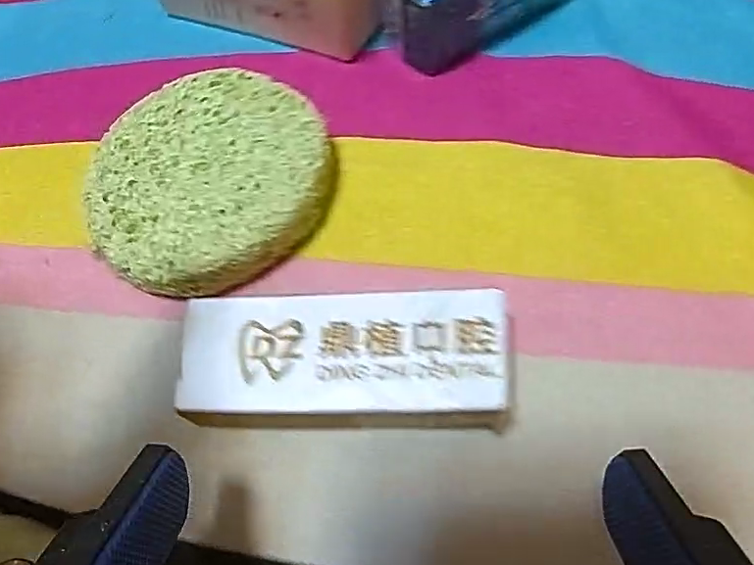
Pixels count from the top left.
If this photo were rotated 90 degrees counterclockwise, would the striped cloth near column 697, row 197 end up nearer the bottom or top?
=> top
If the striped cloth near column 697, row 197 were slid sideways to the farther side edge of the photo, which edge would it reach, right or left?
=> left
